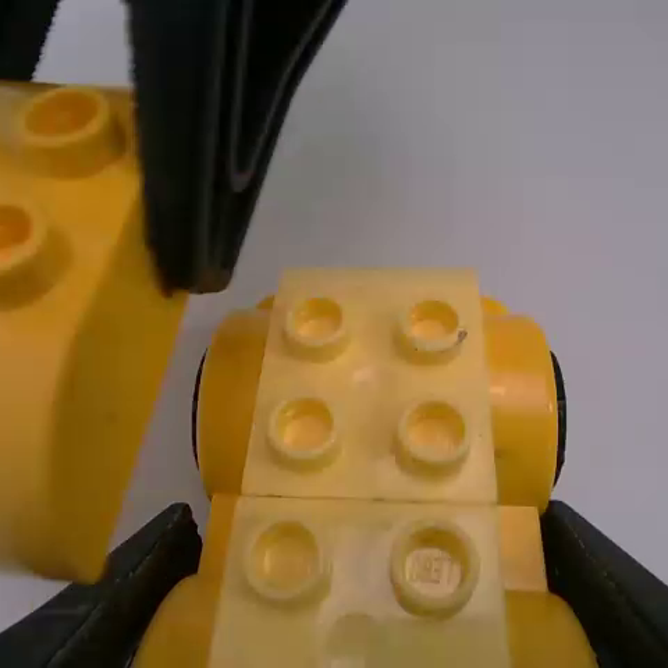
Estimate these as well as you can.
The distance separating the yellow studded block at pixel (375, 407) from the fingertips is 1.4in.
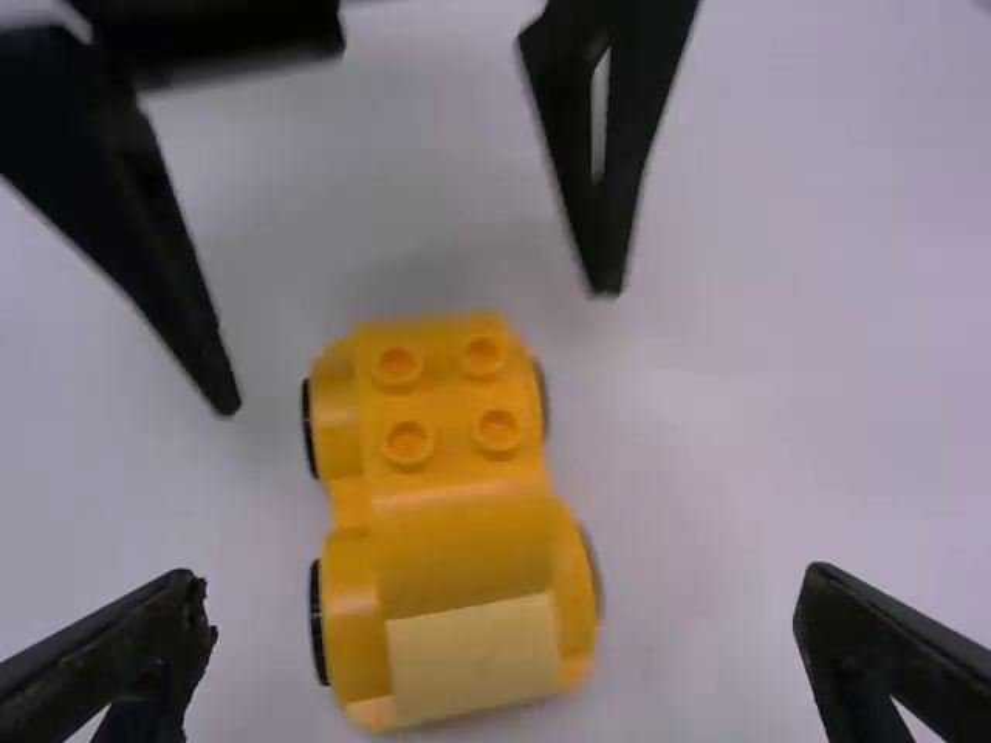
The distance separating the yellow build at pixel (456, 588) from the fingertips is 0.7in.
